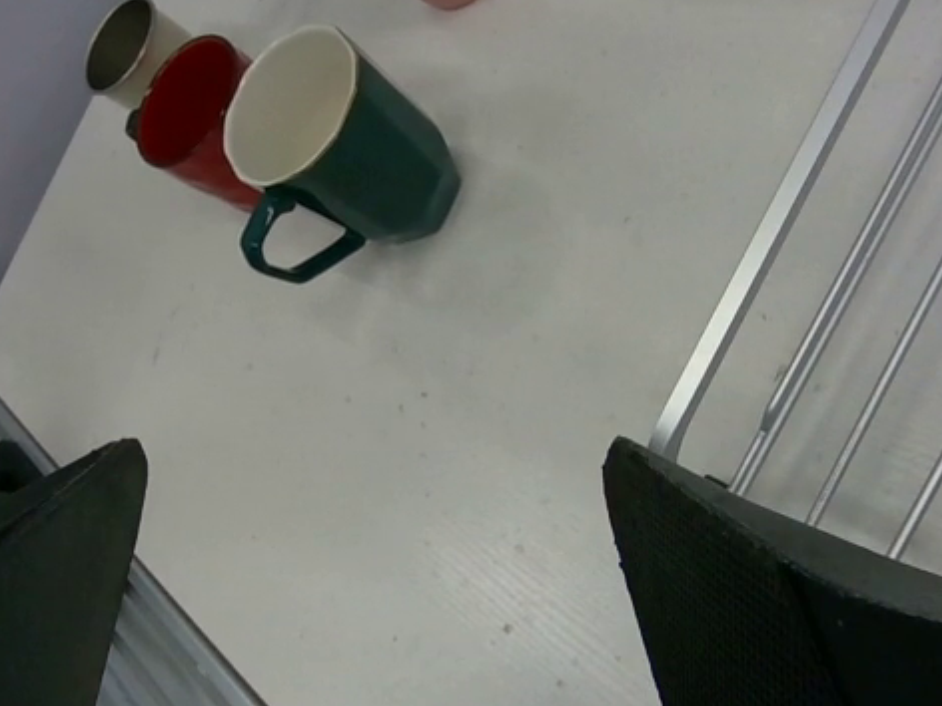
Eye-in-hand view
Prompt: Going by the photo, to move the red cup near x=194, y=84 to where the dish rack near x=837, y=381 is, would you go right or left?
Response: right

Prompt: is the red cup left or right of the dark teal mug in this picture?
Response: left

Prompt: versus the dish rack near x=837, y=381, is the red cup farther or closer in camera depth?
Response: farther

Prompt: Would advancing the gripper 0.1 metres along its pointing direction carry the fingertips beyond the point level with the dark teal mug? Answer yes or no.
Response: no

Prompt: Picture-wise, does getting the red cup to the dish rack near x=837, y=381 require moving it down or up?
Response: down

Prompt: To reach the dish rack near x=837, y=381 in this image, which way should the dark teal mug go vertically?
Response: down

